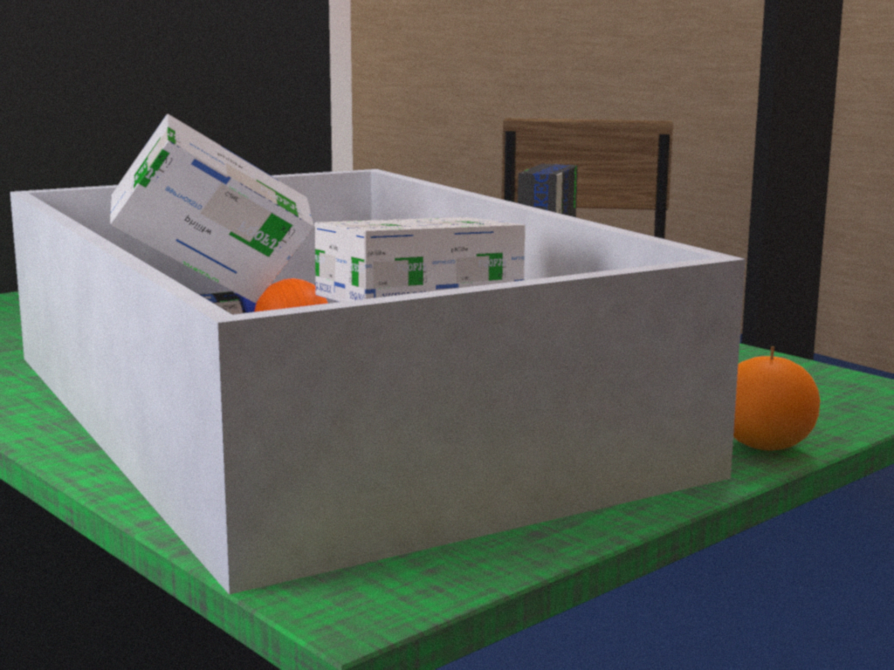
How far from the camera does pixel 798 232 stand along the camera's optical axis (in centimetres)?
312.3

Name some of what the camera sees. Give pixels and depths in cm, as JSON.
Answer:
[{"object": "box", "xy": [210, 209], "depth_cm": 117.5}]

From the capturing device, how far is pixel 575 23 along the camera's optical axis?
487.1 centimetres

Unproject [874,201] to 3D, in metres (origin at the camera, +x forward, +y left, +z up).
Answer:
(3.906, -1.349, 0.420)

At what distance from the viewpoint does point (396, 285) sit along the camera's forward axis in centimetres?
93.9

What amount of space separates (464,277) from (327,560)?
0.917 feet

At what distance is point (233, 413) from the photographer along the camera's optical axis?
28.53 inches

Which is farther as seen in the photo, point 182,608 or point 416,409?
point 182,608

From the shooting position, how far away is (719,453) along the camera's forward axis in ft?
3.051

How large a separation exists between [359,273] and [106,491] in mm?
246

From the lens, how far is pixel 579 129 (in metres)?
3.072

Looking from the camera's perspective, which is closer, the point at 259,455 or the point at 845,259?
the point at 259,455

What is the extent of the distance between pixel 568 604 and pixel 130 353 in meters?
0.356

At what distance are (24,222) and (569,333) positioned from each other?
0.593 metres

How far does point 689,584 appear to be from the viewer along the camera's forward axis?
97.56 inches

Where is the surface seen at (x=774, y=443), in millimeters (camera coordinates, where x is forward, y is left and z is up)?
(972, -258, -85)

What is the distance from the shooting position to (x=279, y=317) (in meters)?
0.726

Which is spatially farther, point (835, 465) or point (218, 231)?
point (218, 231)
